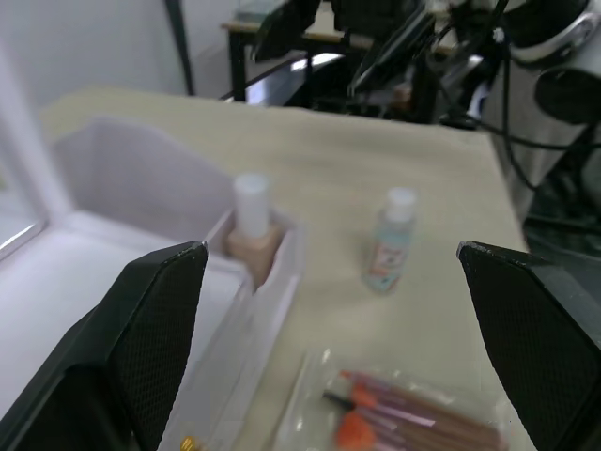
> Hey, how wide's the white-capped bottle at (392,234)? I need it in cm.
3
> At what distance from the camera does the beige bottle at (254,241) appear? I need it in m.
0.28
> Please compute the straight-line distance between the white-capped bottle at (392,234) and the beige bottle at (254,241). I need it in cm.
11
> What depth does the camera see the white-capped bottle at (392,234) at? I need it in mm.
304
